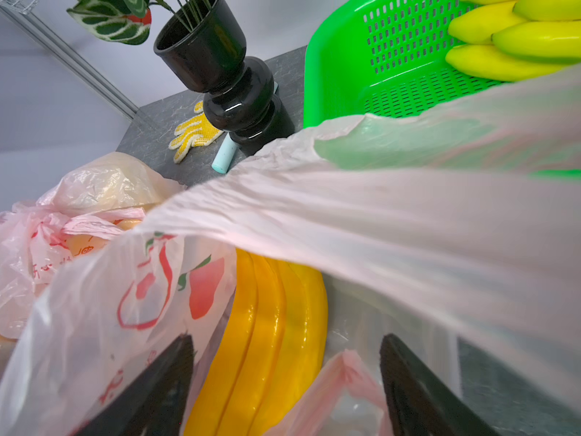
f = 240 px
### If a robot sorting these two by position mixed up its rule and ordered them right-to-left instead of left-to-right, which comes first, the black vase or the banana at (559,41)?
the banana

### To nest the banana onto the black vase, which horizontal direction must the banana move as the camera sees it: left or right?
left

